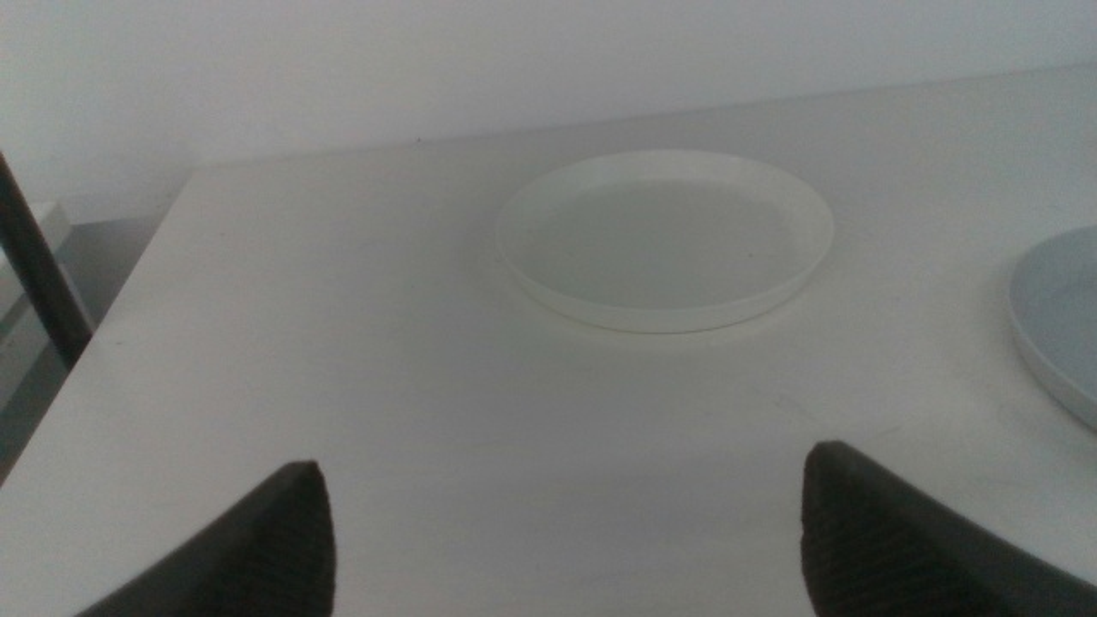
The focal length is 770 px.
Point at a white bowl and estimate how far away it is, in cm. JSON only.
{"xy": [664, 240], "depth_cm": 45.1}
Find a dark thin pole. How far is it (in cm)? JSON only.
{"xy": [24, 245], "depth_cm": 39.6}
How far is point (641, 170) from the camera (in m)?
0.513
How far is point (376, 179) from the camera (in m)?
0.566
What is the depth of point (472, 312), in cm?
41.2
